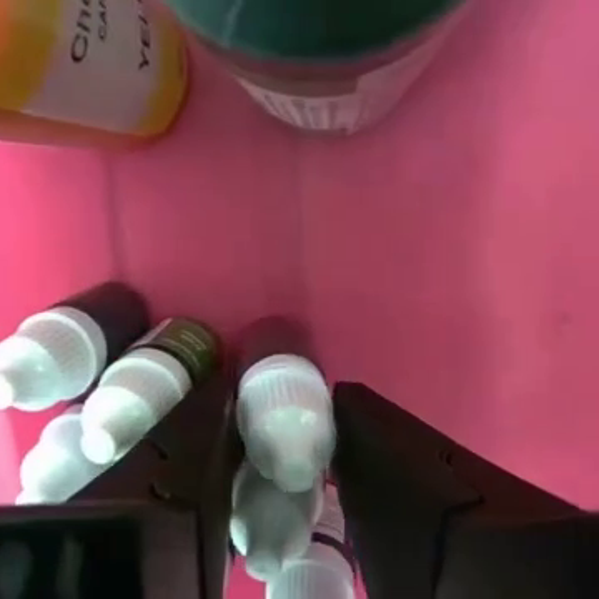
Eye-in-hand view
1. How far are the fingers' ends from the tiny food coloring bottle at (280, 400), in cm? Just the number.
2.3
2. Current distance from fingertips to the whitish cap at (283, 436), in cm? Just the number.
2.5
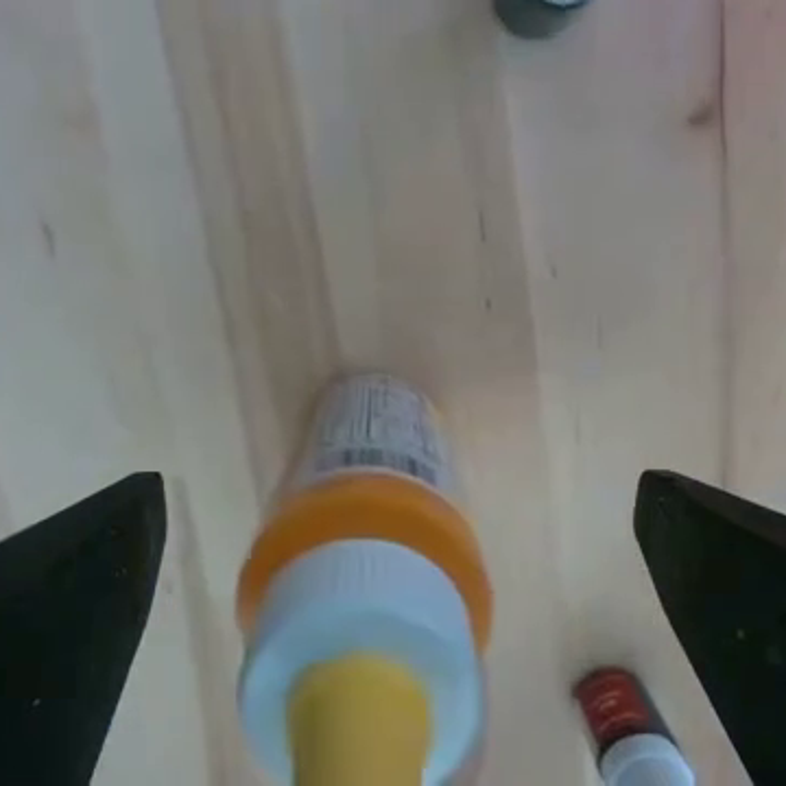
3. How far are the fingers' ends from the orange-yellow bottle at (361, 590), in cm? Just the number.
3.3
